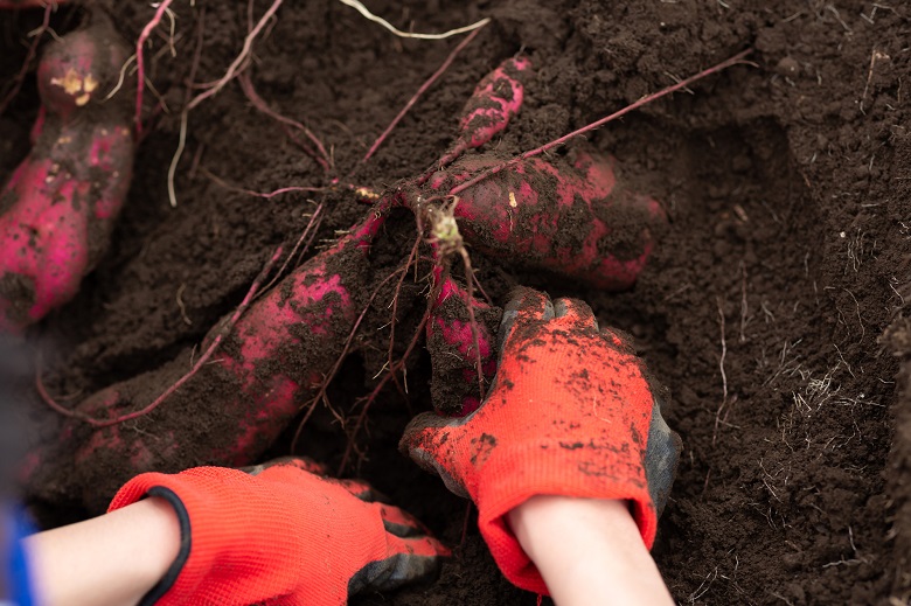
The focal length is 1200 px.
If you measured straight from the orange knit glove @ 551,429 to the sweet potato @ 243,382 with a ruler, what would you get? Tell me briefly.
Roughly 19.5 cm.
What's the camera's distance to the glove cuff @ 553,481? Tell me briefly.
Depth: 57.1 cm.
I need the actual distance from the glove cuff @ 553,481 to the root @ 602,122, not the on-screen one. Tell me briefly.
About 22.4 cm, straight-line.
